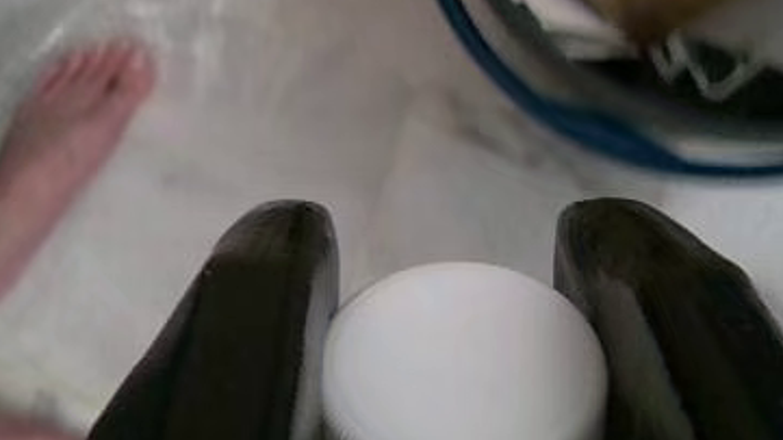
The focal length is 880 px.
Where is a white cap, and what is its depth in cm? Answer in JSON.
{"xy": [465, 373], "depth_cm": 8.0}
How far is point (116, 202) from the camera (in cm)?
66.8
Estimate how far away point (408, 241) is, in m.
0.634
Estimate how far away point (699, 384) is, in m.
0.064
